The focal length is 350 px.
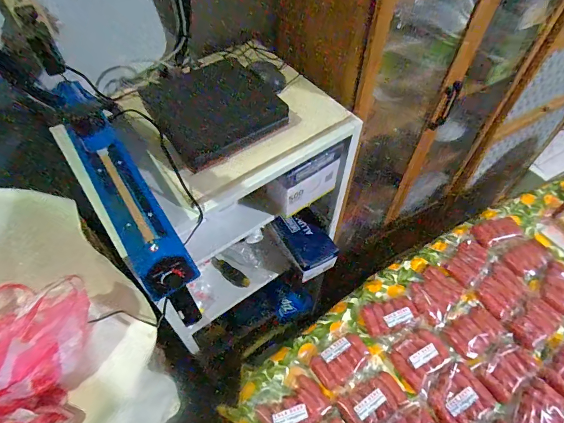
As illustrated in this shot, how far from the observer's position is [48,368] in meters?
0.637

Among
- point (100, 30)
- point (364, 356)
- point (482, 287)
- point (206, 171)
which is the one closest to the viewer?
point (206, 171)

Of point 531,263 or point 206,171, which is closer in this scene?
point 206,171

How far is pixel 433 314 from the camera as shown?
32.66 inches

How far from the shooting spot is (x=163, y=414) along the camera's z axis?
0.803 meters

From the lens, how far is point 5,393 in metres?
0.612

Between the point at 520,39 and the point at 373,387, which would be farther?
the point at 520,39

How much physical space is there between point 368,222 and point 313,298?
332 mm

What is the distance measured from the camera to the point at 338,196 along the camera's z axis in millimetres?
854

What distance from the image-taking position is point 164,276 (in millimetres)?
452

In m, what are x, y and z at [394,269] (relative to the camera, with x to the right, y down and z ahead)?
(0.295, 0.154, 0.926)

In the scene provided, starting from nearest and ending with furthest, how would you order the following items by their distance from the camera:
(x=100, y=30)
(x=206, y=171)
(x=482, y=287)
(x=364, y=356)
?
(x=206, y=171), (x=100, y=30), (x=364, y=356), (x=482, y=287)

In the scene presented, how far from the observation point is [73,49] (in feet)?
2.115

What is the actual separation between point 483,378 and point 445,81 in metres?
0.652

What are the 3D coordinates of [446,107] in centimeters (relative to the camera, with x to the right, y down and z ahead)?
(39.7, -25.3, 85.1)

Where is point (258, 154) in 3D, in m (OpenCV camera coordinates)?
(-0.040, -0.099, 0.615)

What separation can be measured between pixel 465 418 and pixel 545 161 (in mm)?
1644

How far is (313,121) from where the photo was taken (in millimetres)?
669

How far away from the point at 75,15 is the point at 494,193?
1.594m

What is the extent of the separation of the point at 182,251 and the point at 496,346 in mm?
742

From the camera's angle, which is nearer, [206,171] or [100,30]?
[206,171]

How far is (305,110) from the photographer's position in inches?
26.78

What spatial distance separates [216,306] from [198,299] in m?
0.054
